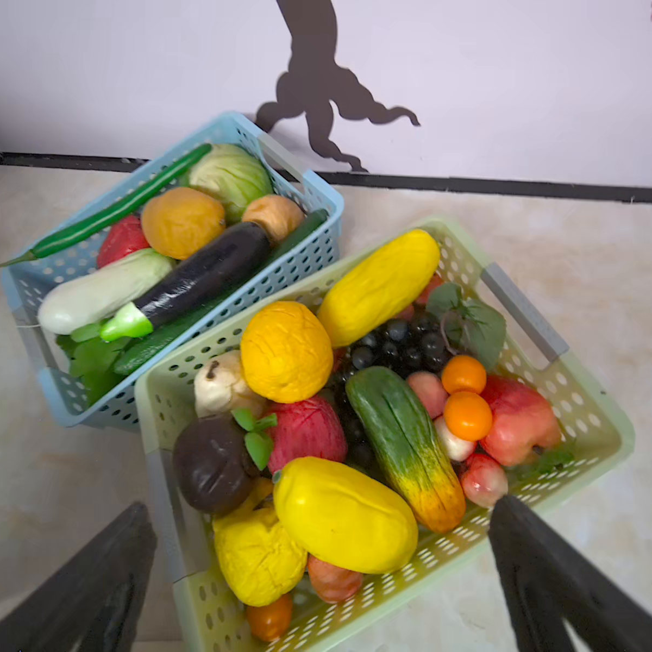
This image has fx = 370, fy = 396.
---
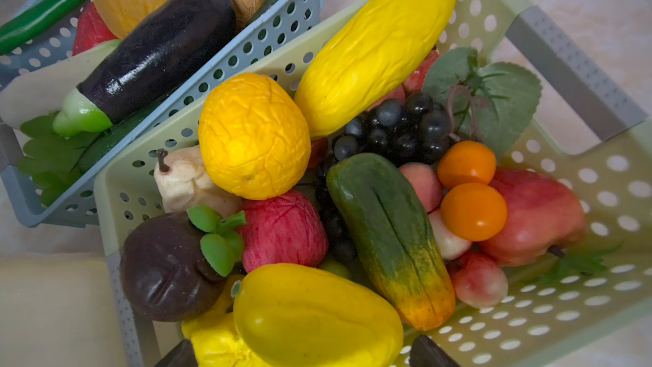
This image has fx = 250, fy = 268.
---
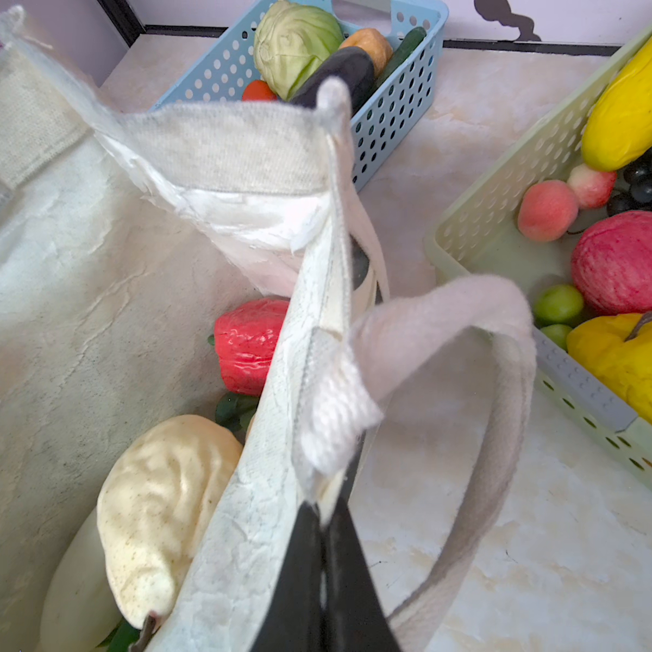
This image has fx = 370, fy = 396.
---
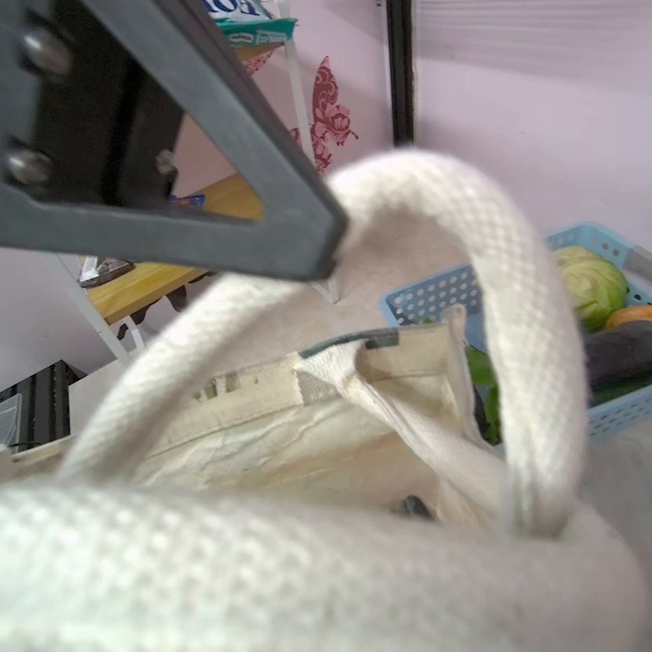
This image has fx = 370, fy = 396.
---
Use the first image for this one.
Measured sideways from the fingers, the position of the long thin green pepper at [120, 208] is 21 centimeters to the left.
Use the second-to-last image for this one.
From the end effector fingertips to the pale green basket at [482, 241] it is 26 centimeters.
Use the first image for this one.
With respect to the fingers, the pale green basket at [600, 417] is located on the right.
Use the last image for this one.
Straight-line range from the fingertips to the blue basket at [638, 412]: 38 centimeters.
